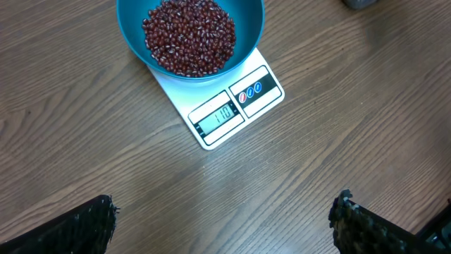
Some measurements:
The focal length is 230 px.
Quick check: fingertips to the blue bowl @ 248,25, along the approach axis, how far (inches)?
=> Measured along the approach axis, the fingertips are short of the blue bowl @ 248,25 by 10.3 in.
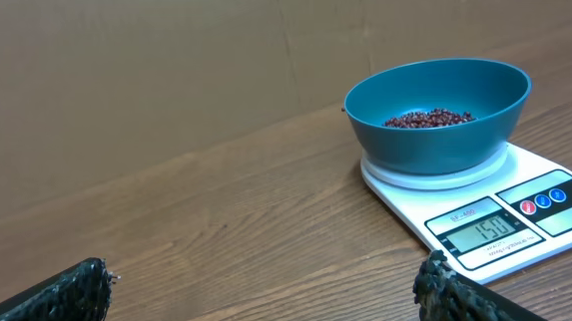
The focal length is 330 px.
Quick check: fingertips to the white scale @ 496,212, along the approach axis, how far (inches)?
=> Measured along the approach axis, the fingertips are short of the white scale @ 496,212 by 6.3 in.
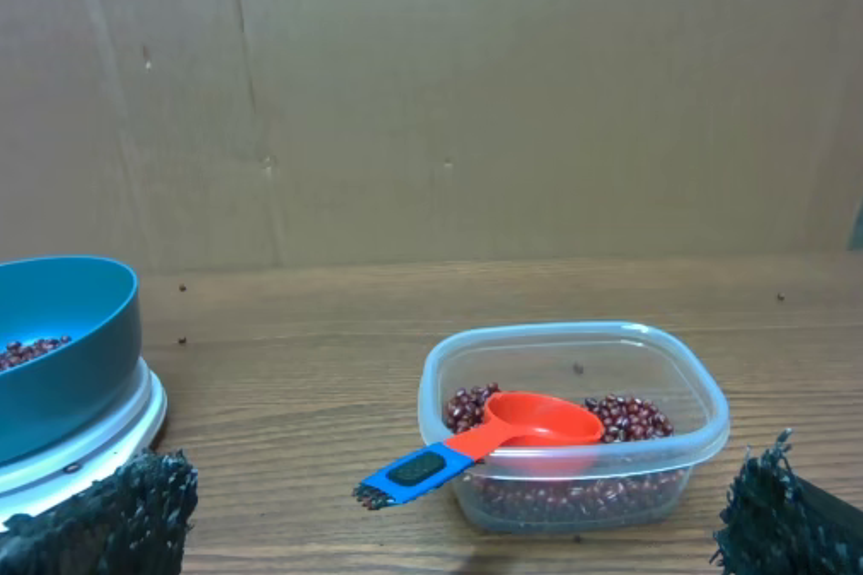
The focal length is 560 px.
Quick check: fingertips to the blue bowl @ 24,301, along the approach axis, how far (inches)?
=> Measured along the approach axis, the fingertips are short of the blue bowl @ 24,301 by 10.8 in.
